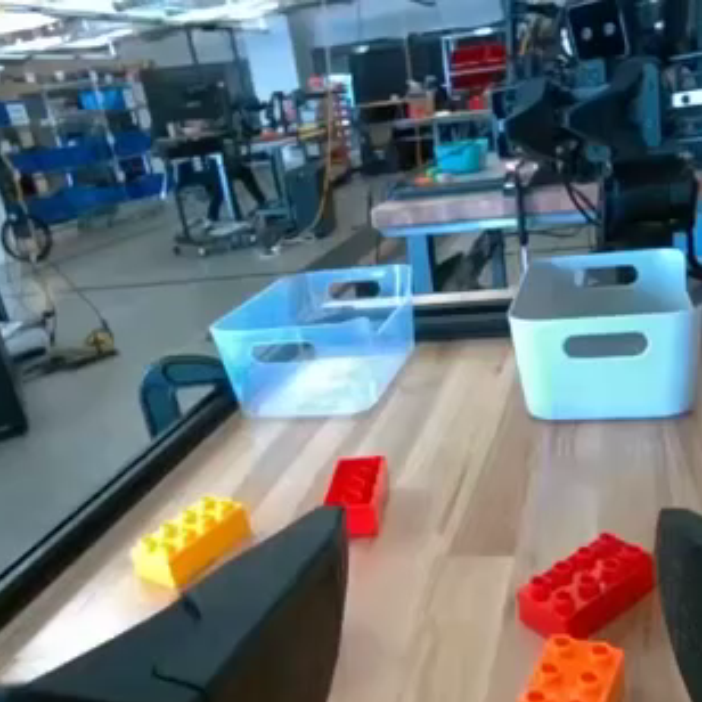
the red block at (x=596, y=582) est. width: 34 millimeters
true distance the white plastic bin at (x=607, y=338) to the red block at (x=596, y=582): 234 millimeters
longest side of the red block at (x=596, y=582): 65 millimeters
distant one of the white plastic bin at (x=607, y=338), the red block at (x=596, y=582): the white plastic bin
